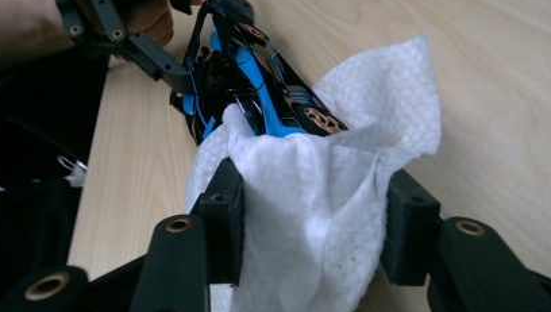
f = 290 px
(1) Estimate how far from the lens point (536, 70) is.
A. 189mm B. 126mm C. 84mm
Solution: B
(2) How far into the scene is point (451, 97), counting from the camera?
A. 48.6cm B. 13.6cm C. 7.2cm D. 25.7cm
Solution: B
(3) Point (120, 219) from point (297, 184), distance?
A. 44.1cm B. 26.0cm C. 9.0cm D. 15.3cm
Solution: D
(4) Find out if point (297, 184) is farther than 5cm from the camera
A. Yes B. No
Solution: A
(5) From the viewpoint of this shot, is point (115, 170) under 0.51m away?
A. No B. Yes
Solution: B
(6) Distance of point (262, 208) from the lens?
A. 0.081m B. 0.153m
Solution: A
